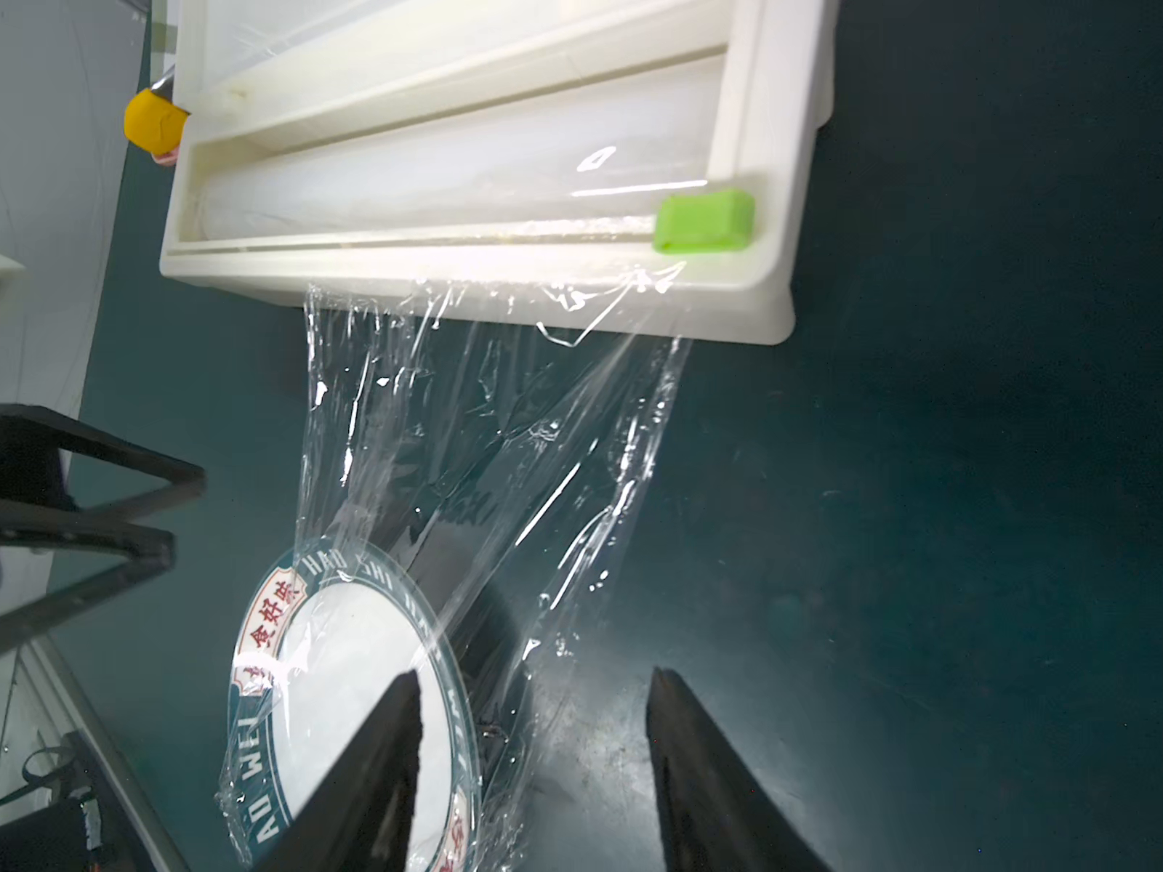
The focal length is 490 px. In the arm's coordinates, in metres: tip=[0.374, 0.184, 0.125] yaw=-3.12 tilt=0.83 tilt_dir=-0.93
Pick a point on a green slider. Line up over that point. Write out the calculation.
Green slider: pixel (702, 222)
Spot straight below the gripper: (683, 622)
Offset right in the picture ≈ 0.032 m
Offset up in the picture ≈ 0.098 m
Picture right, in the arm's axes = (cos(yaw), sin(yaw)) = (cos(-3.12), sin(-3.12)) = (-1.000, -0.022)
Picture up, in the arm's axes = (-sin(yaw), cos(yaw)) = (0.022, -1.000)
Move = offset right · picture right + offset up · picture up = 0.032 · (-1.000, -0.022) + 0.098 · (0.022, -1.000) = (-0.030, -0.099) m
Target = tip + move = (0.374, 0.184) + (-0.030, -0.099) = (0.344, 0.085) m
Distance to move = √((-0.030)² + (-0.099)²) = 0.103 m
Lined up before the move (within 0.02 m)? 0.103 ≥ 0.02, so no
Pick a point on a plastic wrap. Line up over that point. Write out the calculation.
Plastic wrap: pixel (479, 443)
Spot straight below the gripper: (683, 622)
Offset right in the picture ≈ -0.094 m
Offset up in the picture ≈ 0.072 m
Picture right, in the arm's axes = (cos(yaw), sin(yaw)) = (cos(-3.12), sin(-3.12)) = (-1.000, -0.022)
Picture up, in the arm's axes = (-sin(yaw), cos(yaw)) = (0.022, -1.000)
Move = offset right · picture right + offset up · picture up = -0.094 · (-1.000, -0.022) + 0.072 · (0.022, -1.000) = (0.096, -0.070) m
Target = tip + move = (0.374, 0.184) + (0.096, -0.070) = (0.470, 0.114) m
Distance to move = √(0.096² + (-0.070)²) = 0.119 m
Lined up before the move (within 0.02 m)? 0.119 ≥ 0.02, so no
